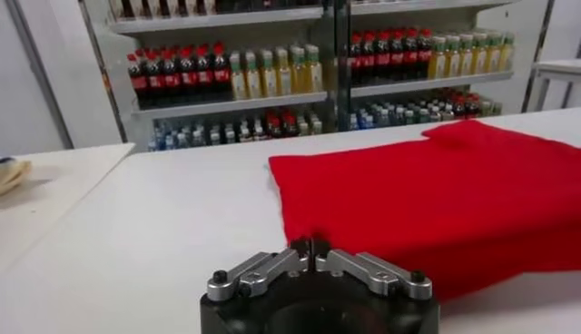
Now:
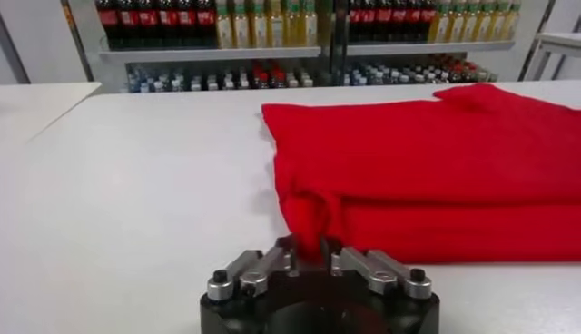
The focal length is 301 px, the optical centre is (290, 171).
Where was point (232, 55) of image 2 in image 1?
[246, 105]
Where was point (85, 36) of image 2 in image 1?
[119, 100]
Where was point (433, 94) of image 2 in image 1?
[422, 134]
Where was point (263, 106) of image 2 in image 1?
[270, 159]
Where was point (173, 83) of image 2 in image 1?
[195, 133]
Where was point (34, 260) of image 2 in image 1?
[95, 293]
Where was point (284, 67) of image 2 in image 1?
[295, 112]
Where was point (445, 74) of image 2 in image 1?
[449, 107]
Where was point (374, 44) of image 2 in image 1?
[376, 85]
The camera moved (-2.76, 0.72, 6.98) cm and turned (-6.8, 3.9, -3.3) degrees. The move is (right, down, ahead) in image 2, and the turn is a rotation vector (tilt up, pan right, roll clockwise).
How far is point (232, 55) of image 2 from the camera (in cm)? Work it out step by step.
Same point in image 1: (246, 105)
Lens distortion: small
With the camera's turn undone = (246, 105) rotated by (6.8, -3.9, 3.3) degrees = (228, 62)
Shift in y = 62 - 55 = 7 px, too small to triangulate
Depth: about 123.9 cm
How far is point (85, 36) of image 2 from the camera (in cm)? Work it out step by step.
Same point in image 1: (119, 100)
Lens distortion: small
With the camera's turn undone = (119, 100) rotated by (6.8, -3.9, 3.3) degrees = (89, 46)
Shift in y = 46 - 36 = 10 px
Pixels from centre = 46 - 171 = -125 px
Depth = (focal length * move down - pixels from centre * move ahead) / shift = (301 * 0.72 - (-125) * 6.98) / 10 = (216.72 - (-872.5)) / 10 = 1089.22 / 10 = 108.9 cm
